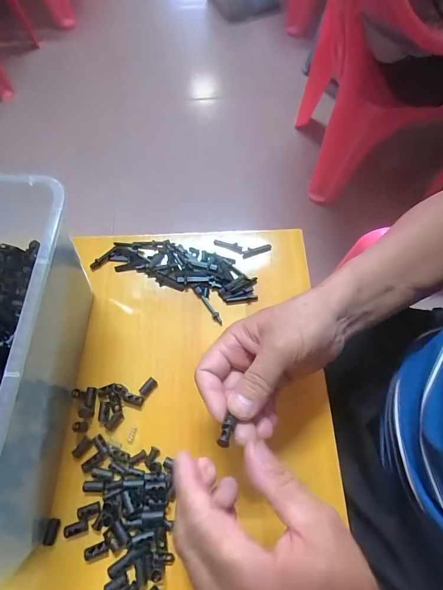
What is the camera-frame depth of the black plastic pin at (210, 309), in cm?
36.3
